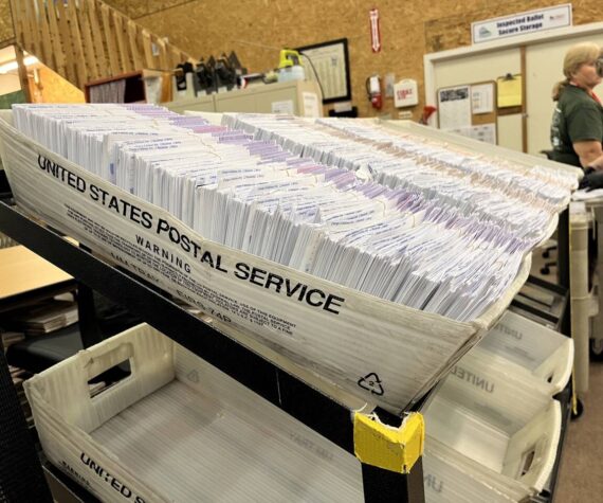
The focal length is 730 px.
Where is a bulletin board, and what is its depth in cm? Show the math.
Pixel: (470, 110)
Edge pixels: (437, 92), (497, 131)
Size in pixels = √((497 - 437)² + (131 - 92)²) = 72 px
Real size ≈ 45.7 cm
Distance from the camera = focal length × real size / size in pixels = 730 × 45.7 / 72 = 463.3 cm
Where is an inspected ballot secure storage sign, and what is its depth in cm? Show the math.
Pixel: (522, 23)
Edge pixels: (471, 34), (570, 14)
Size in pixels = √((570 - 471)² + (34 - 14)²) = 101 px
Real size ≈ 60.3 cm
Distance from the camera = focal length × real size / size in pixels = 730 × 60.3 / 101 = 435.8 cm
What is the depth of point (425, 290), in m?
1.462
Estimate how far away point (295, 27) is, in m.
5.086
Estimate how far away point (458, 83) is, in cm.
466.6
